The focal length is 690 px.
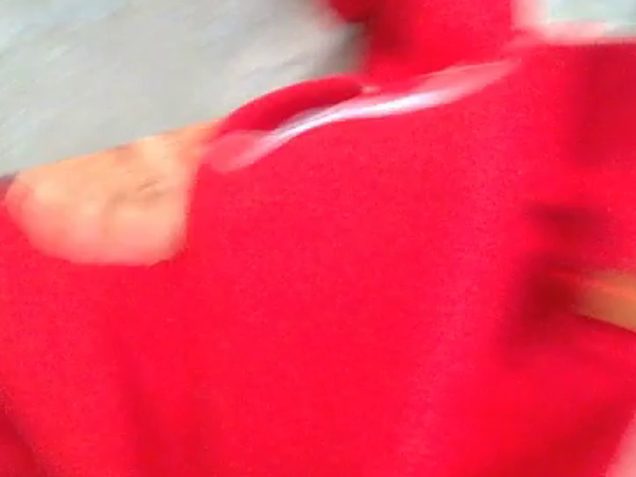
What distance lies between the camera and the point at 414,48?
29.1 centimetres

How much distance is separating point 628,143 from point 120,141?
0.511 ft

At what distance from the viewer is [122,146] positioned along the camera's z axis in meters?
0.210

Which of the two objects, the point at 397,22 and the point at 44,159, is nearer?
the point at 44,159

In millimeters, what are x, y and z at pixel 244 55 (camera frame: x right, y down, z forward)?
(-28, -69, 258)

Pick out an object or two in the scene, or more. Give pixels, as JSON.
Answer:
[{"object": "t-shirt", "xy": [347, 319]}]

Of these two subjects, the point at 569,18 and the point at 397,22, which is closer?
the point at 397,22

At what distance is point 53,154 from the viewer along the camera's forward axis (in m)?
0.211

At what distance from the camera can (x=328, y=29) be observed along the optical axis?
0.284m

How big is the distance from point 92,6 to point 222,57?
0.165ft

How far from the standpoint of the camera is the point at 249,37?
10.30 inches

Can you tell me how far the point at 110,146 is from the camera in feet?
0.727

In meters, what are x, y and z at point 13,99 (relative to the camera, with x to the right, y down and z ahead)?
(-0.096, -0.044, 0.207)

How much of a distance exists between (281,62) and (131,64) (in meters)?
0.062

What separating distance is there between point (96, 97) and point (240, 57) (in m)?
0.060

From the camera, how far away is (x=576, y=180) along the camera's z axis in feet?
0.419

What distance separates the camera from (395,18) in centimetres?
29.0

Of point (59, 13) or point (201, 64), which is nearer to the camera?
point (59, 13)
